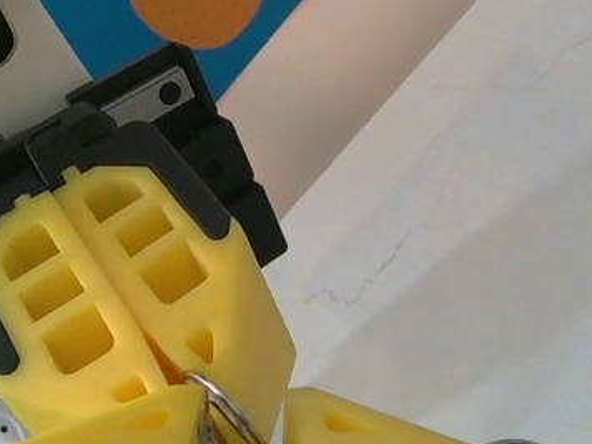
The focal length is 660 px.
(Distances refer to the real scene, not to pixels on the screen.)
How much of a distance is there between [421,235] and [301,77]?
0.28 meters

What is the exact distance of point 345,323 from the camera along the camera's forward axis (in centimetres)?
56.4

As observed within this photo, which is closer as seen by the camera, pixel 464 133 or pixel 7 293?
pixel 7 293

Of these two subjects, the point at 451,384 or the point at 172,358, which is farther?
the point at 451,384

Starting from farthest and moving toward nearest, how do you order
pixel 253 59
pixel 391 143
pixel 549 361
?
pixel 253 59, pixel 391 143, pixel 549 361

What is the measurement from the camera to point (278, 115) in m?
0.77

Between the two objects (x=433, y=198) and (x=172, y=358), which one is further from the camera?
(x=433, y=198)

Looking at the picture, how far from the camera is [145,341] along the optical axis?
0.358 feet

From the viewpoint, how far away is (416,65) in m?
0.77

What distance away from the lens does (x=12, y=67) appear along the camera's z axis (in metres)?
0.15

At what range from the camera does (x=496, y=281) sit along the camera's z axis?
1.536 ft

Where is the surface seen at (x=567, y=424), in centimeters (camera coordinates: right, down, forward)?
(14.7, 11.0, 37.5)

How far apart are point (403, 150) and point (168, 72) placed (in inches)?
19.61

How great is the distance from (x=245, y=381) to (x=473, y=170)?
47.5cm

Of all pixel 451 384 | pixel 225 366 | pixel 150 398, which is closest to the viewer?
pixel 150 398

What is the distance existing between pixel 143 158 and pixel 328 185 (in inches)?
23.06

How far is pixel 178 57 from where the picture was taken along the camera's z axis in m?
0.17

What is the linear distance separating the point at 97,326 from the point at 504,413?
0.34 m

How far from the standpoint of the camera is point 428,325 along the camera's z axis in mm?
493

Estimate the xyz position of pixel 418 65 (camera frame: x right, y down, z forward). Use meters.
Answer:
(0.132, -0.171, 0.717)

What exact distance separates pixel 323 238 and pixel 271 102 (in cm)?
19.0

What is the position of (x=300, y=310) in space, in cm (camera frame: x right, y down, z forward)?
(0.3, 8.2, 62.3)

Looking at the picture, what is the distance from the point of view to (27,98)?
155mm
